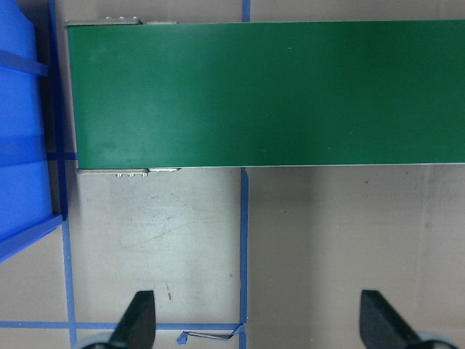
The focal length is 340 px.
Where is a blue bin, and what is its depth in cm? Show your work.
Position in the image: (27, 219)
Edge pixels: (30, 23), (30, 243)
Apparent size = 243 - 23 = 220 px
Physical size: about 25.8 cm
Depth = focal length * physical size / apparent size = 340 * 25.8 / 220 = 39.9 cm
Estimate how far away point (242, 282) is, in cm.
46.0
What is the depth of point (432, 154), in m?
0.367
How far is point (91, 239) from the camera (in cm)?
45.2
